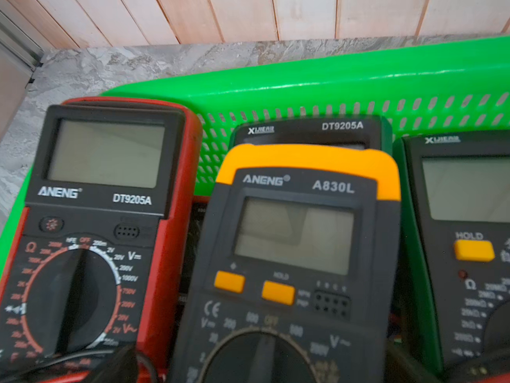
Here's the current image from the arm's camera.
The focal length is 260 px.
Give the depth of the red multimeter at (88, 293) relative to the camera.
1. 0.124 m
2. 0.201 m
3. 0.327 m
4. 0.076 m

1. 0.124 m

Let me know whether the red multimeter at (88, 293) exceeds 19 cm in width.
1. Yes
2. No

2. No

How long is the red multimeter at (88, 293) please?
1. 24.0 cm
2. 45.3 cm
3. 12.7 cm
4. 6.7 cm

3. 12.7 cm

